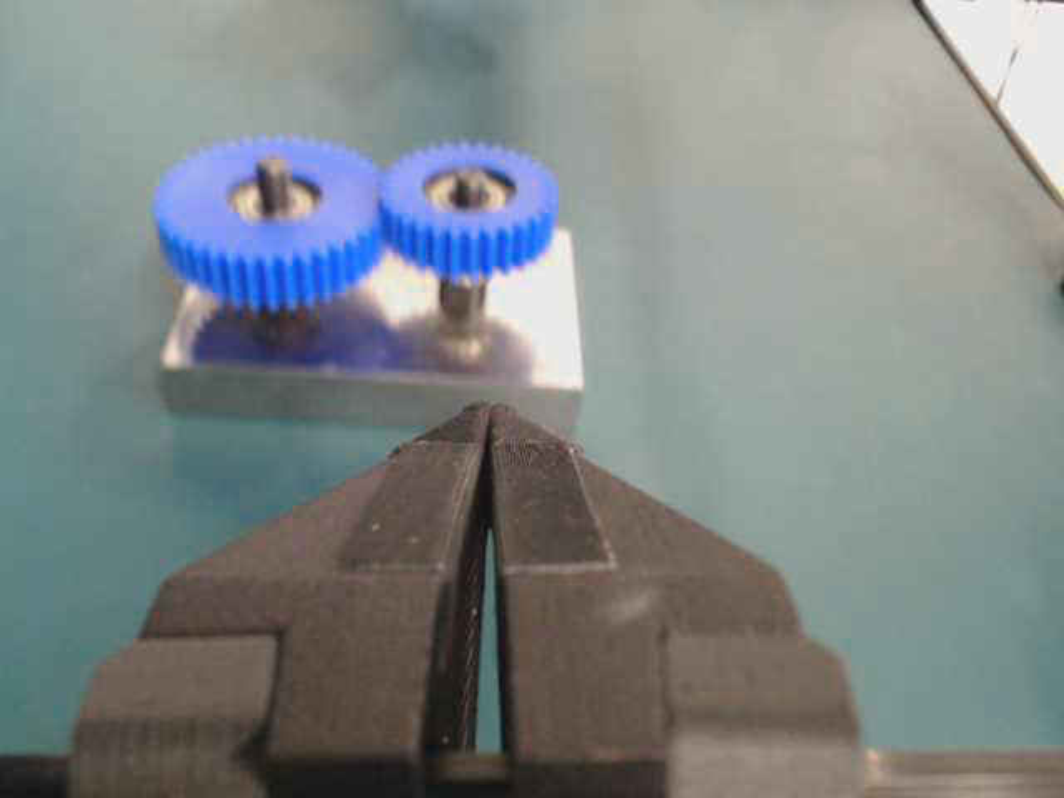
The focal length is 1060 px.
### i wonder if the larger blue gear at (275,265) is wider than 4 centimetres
yep

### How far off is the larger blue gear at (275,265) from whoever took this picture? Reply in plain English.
Relative to the camera, the larger blue gear at (275,265) sits at a depth of 35.9 centimetres.

